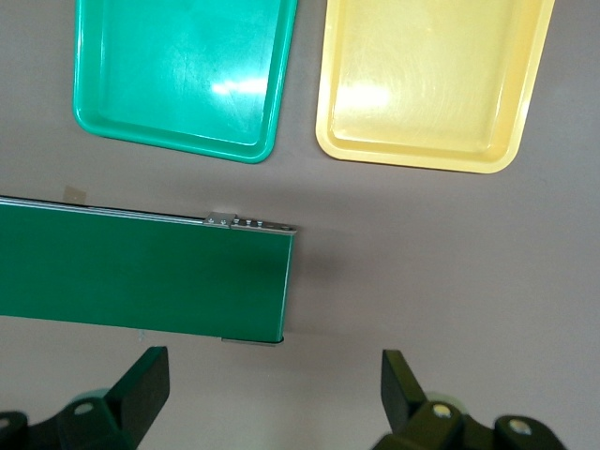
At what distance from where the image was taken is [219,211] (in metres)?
0.51

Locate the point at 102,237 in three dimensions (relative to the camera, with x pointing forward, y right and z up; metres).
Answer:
(0.441, -0.244, -0.014)

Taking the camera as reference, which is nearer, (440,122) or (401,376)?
(401,376)

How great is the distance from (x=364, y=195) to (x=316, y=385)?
0.32 metres

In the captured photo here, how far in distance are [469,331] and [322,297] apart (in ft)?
0.77

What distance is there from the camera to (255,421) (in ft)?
1.96

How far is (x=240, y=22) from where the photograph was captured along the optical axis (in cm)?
44.8

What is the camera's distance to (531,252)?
20.85 inches

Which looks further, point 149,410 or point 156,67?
point 156,67

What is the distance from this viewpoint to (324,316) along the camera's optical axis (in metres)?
0.55

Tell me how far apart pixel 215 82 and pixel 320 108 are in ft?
0.46

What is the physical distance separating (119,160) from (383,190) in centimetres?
36.3

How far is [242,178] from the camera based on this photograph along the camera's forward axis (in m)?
0.50

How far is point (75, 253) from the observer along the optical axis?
1.460ft

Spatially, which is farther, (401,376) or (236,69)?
(236,69)

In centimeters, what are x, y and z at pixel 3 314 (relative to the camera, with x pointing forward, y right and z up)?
(46.3, -38.6, -11.3)

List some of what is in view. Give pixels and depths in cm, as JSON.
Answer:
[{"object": "yellow tray", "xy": [431, 84], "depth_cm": 46.8}, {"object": "green tray", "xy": [183, 79], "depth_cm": 46.3}]

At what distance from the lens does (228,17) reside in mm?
446
